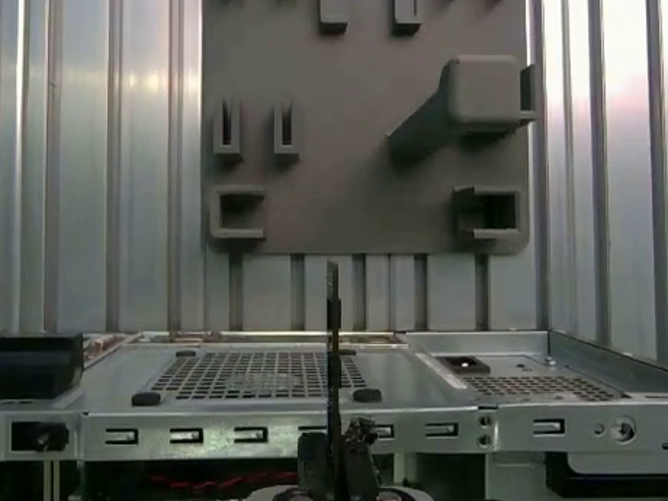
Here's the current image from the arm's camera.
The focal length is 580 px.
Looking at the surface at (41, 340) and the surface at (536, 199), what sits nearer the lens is the surface at (41, 340).
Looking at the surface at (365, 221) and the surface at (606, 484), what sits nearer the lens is the surface at (606, 484).
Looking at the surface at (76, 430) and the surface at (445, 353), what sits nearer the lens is the surface at (76, 430).
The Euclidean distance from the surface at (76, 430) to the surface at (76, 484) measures 118 millimeters.
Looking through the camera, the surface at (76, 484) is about 288 millimeters away.
